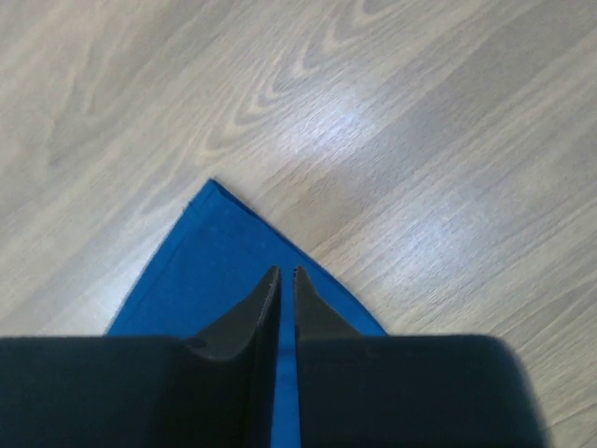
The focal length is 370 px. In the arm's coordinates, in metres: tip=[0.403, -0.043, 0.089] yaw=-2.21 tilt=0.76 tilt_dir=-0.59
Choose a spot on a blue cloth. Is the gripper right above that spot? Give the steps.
Blue cloth: at (220, 247)
Going straight down, the gripper lands at: (296, 244)
Gap right in the image ≈ -0.047 m
Gap up in the image ≈ -0.002 m
Image right, in the arm's axes = (cos(yaw), sin(yaw)) = (cos(-2.21), sin(-2.21)) = (-0.597, -0.803)
Image up, in the arm's axes = (-sin(yaw), cos(yaw)) = (0.803, -0.597)
Move = gap right · image right + gap up · image up = -0.047 · (-0.597, -0.803) + (-0.002) · (0.803, -0.597) = (0.026, 0.039) m
New position = tip + move = (0.403, -0.043) + (0.026, 0.039) = (0.429, -0.004) m
Distance to move = √(0.026² + 0.039²) = 0.047 m
Lined up (within 0.02 m)? 0.047 ≥ 0.02, so no
